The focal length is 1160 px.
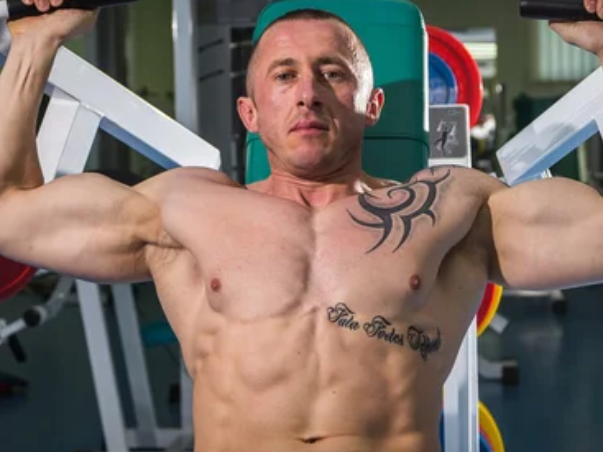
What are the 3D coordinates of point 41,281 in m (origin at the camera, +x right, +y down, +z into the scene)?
(-1.70, 0.37, 7.67)

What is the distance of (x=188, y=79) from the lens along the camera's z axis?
357cm

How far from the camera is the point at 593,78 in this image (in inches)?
76.4

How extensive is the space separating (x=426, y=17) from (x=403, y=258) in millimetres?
6179

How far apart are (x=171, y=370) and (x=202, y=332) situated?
381 centimetres

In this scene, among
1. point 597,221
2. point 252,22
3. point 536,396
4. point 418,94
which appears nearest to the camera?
point 597,221

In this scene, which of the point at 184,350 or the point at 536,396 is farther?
the point at 536,396

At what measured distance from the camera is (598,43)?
160 centimetres

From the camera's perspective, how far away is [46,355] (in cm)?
592

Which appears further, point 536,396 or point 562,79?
point 562,79

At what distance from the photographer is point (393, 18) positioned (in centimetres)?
218

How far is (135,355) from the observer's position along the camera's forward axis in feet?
12.3

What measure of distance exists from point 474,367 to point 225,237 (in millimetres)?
717

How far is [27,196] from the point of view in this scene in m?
1.74

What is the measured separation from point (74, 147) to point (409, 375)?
0.85 metres

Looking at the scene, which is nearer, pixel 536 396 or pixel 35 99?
pixel 35 99

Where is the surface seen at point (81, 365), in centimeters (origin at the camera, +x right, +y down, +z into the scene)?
(-107, 68, 568)

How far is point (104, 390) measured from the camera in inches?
141

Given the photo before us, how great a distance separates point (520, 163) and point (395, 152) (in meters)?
0.23

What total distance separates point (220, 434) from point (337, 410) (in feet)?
0.57

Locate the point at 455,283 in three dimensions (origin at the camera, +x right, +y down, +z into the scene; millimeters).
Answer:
(230, 86, 1725)

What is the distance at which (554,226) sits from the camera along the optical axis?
1.67 meters

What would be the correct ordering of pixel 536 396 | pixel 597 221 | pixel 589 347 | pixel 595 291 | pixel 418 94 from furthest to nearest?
1. pixel 595 291
2. pixel 589 347
3. pixel 536 396
4. pixel 418 94
5. pixel 597 221
